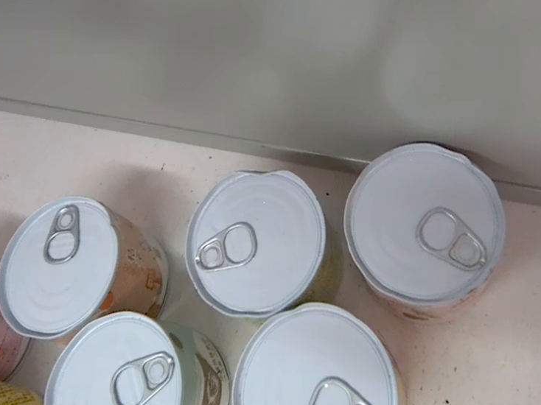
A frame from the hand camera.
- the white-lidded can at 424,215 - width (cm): 7.5
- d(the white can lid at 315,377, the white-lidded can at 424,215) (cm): 8.6
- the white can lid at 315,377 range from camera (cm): 22.2
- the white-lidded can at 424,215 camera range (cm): 23.9
